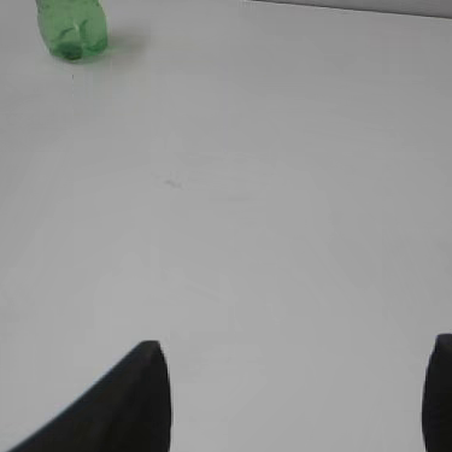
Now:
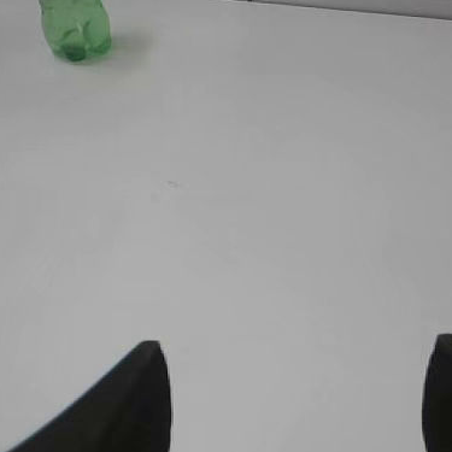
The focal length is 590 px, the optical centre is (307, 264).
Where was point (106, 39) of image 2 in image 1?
[103, 38]
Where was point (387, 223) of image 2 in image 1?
[385, 223]
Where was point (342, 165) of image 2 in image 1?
[340, 165]
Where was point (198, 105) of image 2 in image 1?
[195, 105]
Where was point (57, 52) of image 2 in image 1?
[53, 51]
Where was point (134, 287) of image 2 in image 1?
[131, 288]
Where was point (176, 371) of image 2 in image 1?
[173, 373]
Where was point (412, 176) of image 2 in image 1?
[410, 176]
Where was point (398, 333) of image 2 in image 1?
[395, 334]
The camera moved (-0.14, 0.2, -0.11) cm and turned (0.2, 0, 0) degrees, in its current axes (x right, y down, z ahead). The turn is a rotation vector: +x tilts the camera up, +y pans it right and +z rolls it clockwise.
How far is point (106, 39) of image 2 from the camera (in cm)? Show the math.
Match in image 1: (103, 38)
Lens distortion: small
Corrected for the turn = (103, 38) rotated by (-0.2, 0, 0) degrees = (103, 40)
Parallax in x = 103 - 106 = -3 px, too small to triangulate
Depth by eye: about 57.2 cm
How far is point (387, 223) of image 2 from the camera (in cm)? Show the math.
Match in image 1: (385, 223)
Lens distortion: small
Corrected for the turn = (385, 223) rotated by (-0.2, 0, 0) degrees = (385, 225)
Parallax in x = 385 - 387 = -2 px, too small to triangulate
Depth by eye: about 45.7 cm
